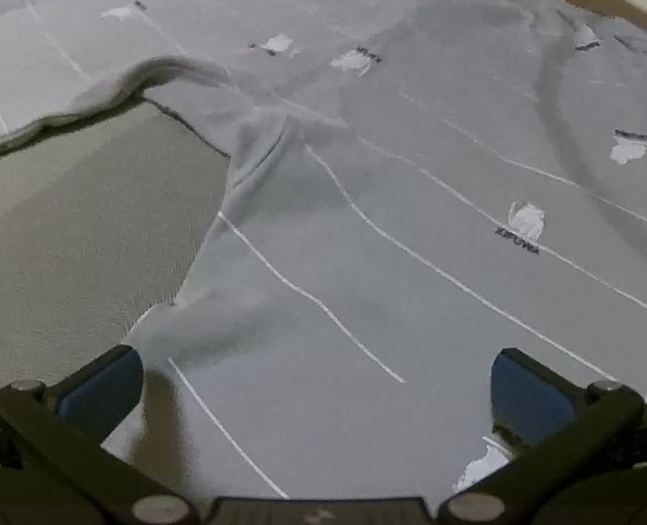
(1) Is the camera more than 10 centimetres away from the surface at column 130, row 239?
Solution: Yes
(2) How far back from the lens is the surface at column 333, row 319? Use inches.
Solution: Maybe 7.1 inches.
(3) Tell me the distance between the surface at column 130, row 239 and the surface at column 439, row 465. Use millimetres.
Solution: The distance is about 137 millimetres.
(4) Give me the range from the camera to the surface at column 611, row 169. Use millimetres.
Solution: Roughly 235 millimetres.
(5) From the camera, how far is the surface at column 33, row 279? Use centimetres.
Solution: It's about 18.3 centimetres away.
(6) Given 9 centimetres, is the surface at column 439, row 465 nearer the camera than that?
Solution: No
